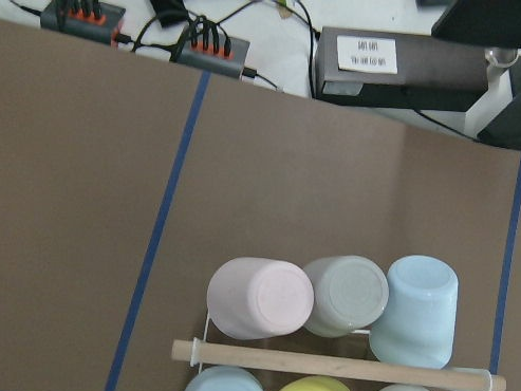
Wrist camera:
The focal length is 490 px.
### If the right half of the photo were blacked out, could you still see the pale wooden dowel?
no

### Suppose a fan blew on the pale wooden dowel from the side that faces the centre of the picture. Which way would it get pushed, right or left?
right

